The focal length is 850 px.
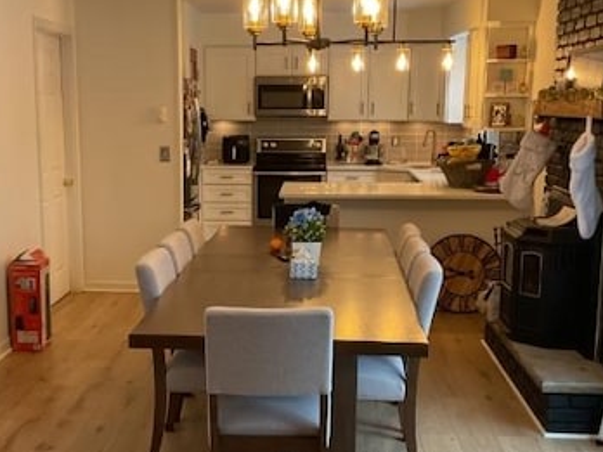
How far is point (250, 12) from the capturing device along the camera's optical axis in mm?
3849

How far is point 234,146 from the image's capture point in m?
8.82

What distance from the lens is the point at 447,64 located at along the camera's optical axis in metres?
7.91

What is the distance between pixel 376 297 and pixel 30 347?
2.68 meters

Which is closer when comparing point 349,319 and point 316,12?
point 349,319

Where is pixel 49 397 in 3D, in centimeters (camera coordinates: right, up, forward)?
(-134, -91, 441)

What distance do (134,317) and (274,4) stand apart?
302 cm

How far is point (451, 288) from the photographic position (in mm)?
6270

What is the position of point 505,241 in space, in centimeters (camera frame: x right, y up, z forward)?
(116, -9, 493)

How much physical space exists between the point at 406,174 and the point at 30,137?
13.0ft

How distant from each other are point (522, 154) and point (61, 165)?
3402mm

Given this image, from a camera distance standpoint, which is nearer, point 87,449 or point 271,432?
point 271,432

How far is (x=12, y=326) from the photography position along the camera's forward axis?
5207 mm

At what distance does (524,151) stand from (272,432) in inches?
124

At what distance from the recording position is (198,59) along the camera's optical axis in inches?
336

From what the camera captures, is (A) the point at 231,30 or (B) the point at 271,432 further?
(A) the point at 231,30

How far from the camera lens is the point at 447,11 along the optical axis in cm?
844

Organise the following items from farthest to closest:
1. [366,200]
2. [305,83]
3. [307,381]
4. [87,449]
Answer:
[305,83] > [366,200] > [87,449] > [307,381]

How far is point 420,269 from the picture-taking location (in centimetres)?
372

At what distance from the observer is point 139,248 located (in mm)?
6768

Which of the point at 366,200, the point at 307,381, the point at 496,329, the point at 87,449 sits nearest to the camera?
the point at 307,381

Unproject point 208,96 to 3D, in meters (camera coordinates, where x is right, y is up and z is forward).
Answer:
(-0.95, 1.33, 8.76)

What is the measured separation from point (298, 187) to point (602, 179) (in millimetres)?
2359
